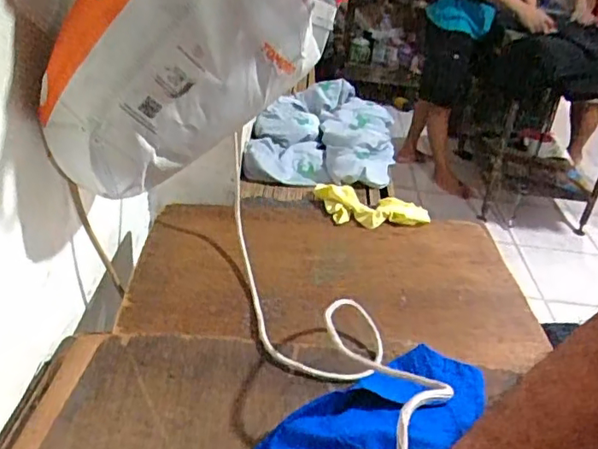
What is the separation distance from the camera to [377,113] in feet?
4.62

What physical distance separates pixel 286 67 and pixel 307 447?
15.60 inches

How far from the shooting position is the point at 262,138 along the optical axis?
115.6 centimetres

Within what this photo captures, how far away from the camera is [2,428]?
0.61m

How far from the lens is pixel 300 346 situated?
708 mm

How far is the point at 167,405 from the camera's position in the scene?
0.62 metres

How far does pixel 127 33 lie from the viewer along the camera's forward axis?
52.4 cm

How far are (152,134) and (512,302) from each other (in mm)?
569

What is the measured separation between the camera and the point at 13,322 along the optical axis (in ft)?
2.07

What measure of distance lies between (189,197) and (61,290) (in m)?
0.39

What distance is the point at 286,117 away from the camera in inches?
48.09

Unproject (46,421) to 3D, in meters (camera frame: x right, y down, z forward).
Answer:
(-0.264, 0.206, 0.594)

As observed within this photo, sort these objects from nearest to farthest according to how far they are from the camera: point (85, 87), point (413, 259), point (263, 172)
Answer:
point (85, 87) → point (413, 259) → point (263, 172)

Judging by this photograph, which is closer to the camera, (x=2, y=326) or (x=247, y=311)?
(x=2, y=326)

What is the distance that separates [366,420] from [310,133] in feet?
2.37

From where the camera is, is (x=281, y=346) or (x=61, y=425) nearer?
(x=61, y=425)

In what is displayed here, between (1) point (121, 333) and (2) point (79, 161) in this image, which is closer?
(2) point (79, 161)

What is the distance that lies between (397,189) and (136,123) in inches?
94.00

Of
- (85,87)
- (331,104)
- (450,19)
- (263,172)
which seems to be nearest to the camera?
(85,87)

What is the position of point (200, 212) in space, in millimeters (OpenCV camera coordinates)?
(-165, -19, 938)

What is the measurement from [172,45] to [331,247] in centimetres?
44.5

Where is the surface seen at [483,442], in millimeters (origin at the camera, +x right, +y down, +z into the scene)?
(120, 141, 363)

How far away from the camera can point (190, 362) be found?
673mm
